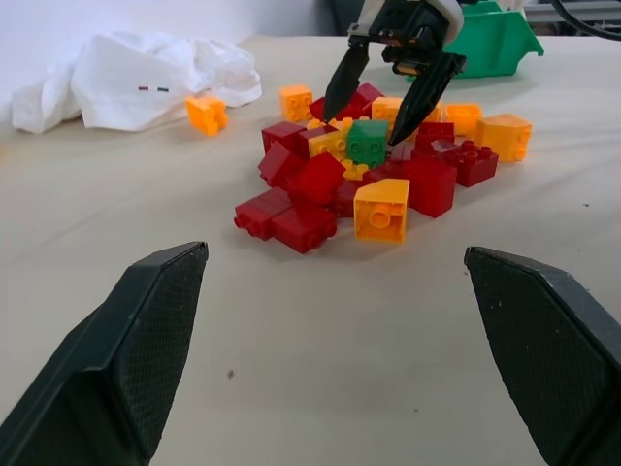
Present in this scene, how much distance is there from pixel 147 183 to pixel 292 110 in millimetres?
176

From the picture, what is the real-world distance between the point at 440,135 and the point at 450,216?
8.8 cm

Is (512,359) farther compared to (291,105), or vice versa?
(291,105)

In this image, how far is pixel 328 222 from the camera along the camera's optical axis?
0.25 metres

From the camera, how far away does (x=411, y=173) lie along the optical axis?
0.26 meters

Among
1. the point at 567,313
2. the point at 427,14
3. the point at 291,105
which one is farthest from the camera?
the point at 291,105

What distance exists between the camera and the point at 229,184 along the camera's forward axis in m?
0.33

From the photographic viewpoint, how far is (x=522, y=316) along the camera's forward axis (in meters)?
0.08

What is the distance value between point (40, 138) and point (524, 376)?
0.59 m

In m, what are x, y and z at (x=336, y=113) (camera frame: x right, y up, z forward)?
(0.022, 0.106, 0.334)

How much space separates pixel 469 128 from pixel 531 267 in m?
0.30

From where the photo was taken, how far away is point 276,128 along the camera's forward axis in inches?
13.15

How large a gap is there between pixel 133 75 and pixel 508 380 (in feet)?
1.66

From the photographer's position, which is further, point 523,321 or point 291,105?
point 291,105

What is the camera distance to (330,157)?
25.9 cm

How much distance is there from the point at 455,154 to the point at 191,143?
0.28 m

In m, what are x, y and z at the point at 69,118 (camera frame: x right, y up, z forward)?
(-0.321, 0.154, 0.502)

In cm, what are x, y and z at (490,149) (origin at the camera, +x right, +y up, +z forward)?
(13.8, 6.6, 29.2)

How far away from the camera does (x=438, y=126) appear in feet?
1.09

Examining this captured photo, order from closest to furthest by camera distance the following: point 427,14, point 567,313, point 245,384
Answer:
point 567,313, point 245,384, point 427,14

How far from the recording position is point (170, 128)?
472mm

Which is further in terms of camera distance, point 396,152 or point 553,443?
point 396,152

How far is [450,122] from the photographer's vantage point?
13.36 inches
